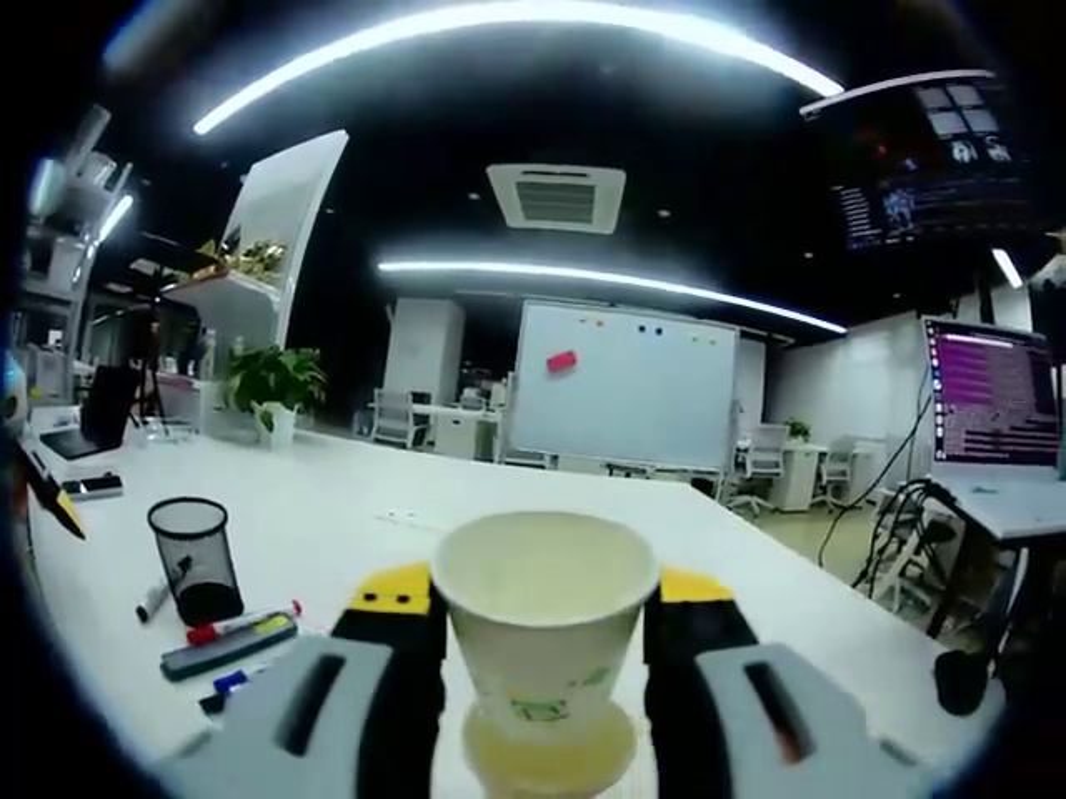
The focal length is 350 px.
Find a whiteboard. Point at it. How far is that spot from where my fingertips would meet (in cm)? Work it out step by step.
Where the fingertips would meet: at (576, 542), depth ~ 12.8 cm
Whiteboard: at (645, 395), depth ~ 129.1 cm
Forward = object depth - fingertip depth = 129.1 - 12.8 = 116.3 cm
Right of the fingertips ~ 35.8 cm
Down from the fingertips ~ -7.2 cm
Straight-line distance = sqrt(forward**2 + right**2 + down**2) = sqrt(116.3**2 + 35.8**2 + (-7.2)**2) = 121.9 cm
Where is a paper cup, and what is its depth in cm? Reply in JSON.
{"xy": [538, 603], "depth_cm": 11.3}
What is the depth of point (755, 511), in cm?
303.3
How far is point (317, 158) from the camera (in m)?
1.02
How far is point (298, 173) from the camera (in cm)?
101.6
